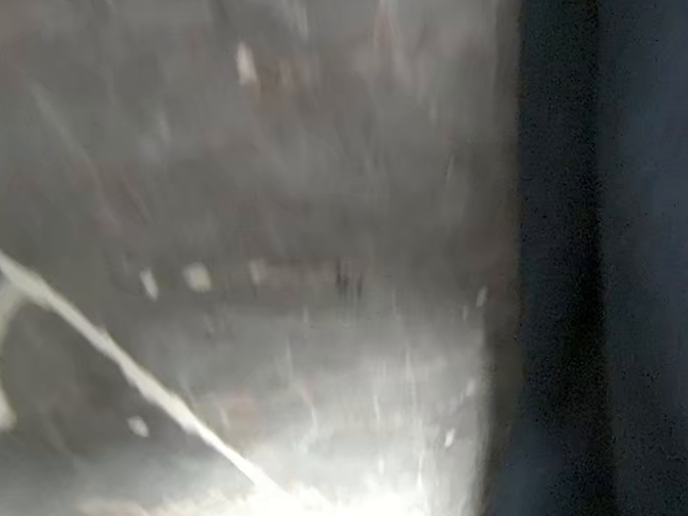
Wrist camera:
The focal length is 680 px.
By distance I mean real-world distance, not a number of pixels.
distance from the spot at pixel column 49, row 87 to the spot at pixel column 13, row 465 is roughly 5.6 centimeters
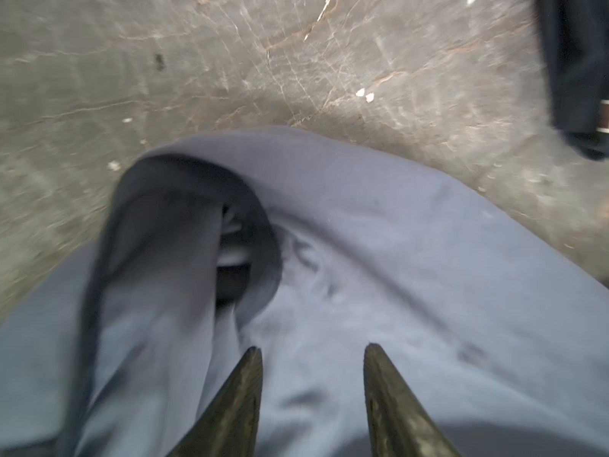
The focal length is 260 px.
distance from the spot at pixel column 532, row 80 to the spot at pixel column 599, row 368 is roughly 20.5 centimeters
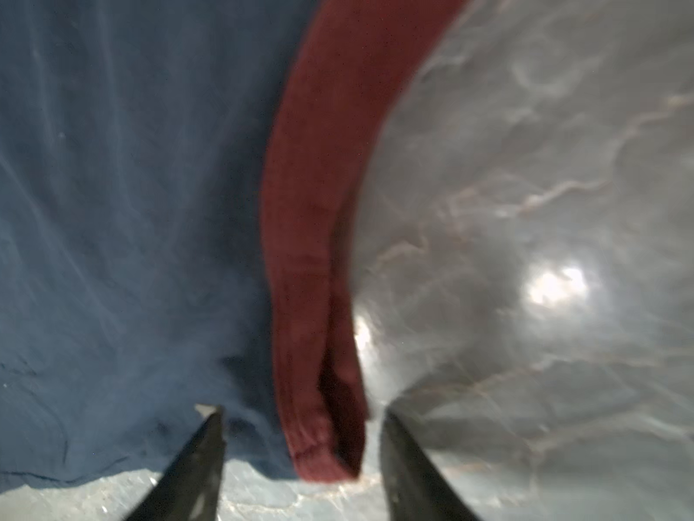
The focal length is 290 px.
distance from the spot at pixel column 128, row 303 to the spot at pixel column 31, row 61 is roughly 7.7 centimeters
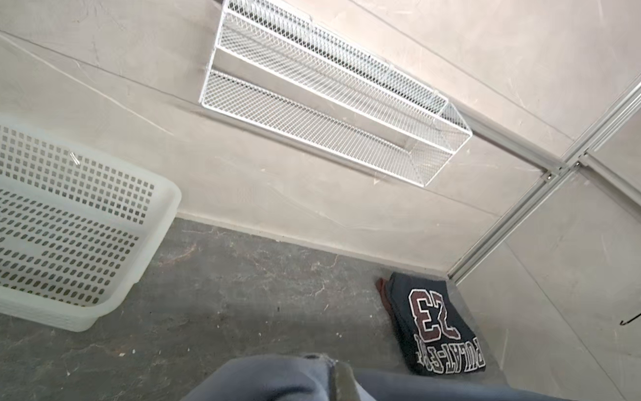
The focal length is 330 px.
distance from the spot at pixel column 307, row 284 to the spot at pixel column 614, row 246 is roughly 69.2 centimeters
